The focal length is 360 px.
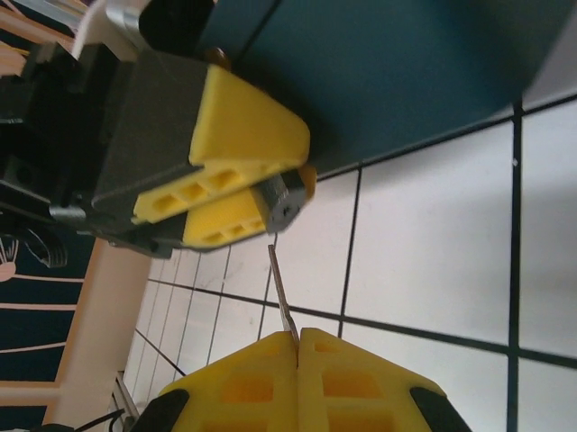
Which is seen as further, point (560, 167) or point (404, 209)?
point (404, 209)

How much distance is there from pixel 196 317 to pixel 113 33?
34.4 cm

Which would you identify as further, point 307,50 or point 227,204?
point 227,204

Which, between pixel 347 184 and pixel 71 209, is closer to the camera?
pixel 71 209

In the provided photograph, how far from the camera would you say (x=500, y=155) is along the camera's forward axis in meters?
0.158

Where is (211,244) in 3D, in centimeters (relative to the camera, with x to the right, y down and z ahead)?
(-3.4, 1.1, 16.0)

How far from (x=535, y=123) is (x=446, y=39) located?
95 millimetres

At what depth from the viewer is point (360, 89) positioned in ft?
0.349

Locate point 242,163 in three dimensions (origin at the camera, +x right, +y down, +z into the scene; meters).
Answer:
(-0.014, -0.017, 0.110)

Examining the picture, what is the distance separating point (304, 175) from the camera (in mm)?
137

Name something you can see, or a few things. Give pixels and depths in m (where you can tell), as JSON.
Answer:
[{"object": "key", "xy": [281, 290]}, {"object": "small grey padlock", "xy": [287, 205], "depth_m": 0.124}]

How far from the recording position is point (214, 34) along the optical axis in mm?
119

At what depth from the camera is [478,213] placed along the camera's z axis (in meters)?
0.161

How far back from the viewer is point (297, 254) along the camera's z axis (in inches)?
11.00

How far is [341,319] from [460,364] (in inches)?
3.12

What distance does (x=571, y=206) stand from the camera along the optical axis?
130mm

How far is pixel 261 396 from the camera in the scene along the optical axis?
0.071m
